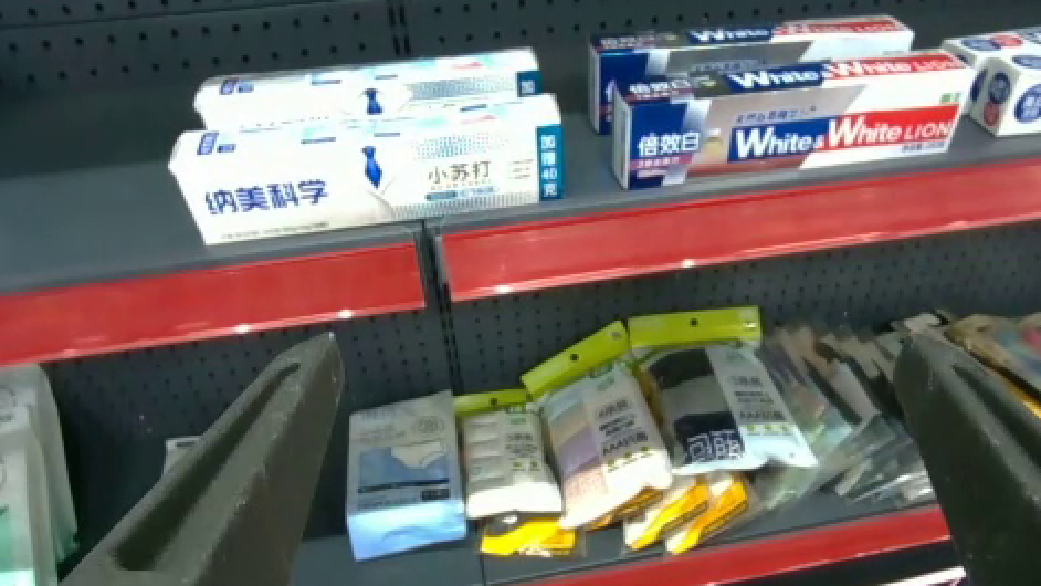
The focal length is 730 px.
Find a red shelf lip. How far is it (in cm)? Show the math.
Pixel: (533, 255)
Edges: (855, 183), (863, 242)
Size in the image = sqrt((863 - 855)^2 + (242 - 183)^2) = 60 px
True size: about 3.8 cm
Distance from the camera = focal length * true size / size in the image = 730 * 3.8 / 60 = 46.2 cm
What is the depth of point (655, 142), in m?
0.432
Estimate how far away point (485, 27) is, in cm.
63.2
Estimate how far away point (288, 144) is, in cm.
40.2
